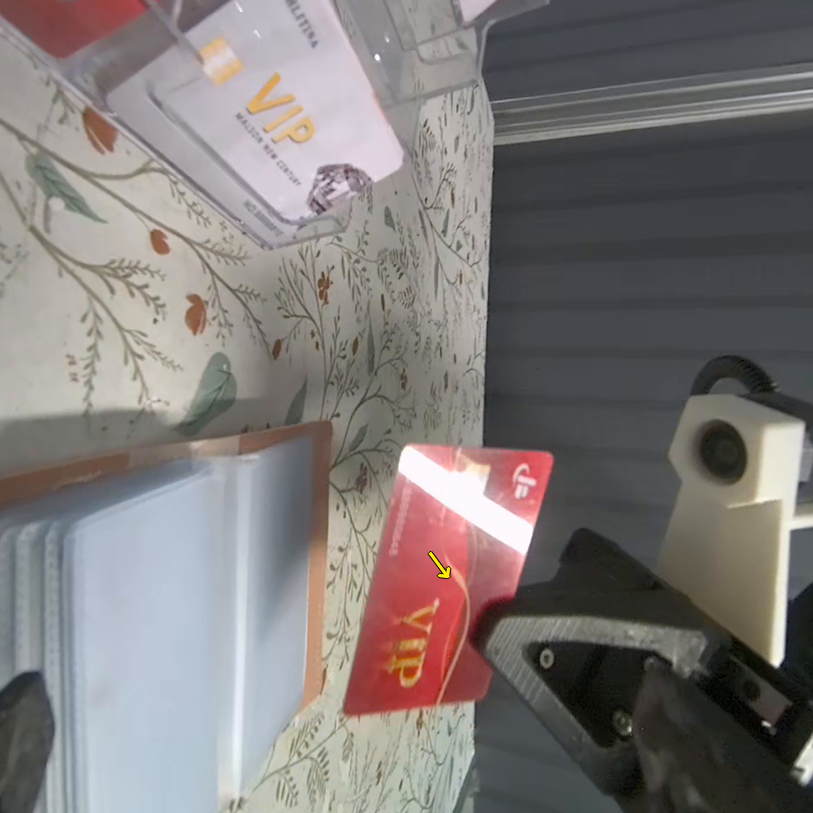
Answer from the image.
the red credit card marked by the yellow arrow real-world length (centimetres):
8.4
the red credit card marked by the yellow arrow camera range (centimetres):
18.1
